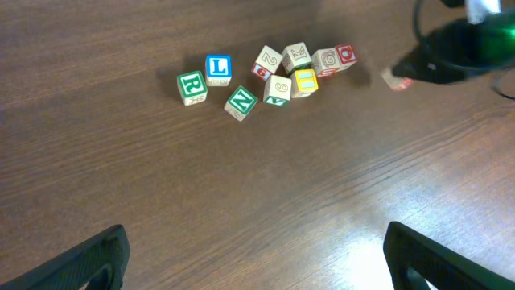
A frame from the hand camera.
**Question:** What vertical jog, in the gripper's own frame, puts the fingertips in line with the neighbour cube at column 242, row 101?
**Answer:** Shift 2.4 cm down.

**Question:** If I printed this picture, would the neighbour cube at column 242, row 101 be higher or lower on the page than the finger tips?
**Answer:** In the picture, the neighbour cube at column 242, row 101 appears higher than the finger tips.

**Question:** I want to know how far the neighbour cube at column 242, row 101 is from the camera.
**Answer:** 33.4 cm or so.

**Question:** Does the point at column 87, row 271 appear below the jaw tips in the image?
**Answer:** Yes.

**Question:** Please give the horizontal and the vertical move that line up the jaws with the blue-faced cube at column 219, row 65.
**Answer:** I'd say 4.9 cm left and 1.7 cm up.

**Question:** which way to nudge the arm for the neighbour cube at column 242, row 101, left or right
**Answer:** The answer is left.

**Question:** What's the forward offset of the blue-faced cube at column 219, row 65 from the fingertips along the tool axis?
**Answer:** 27.3 cm or so.

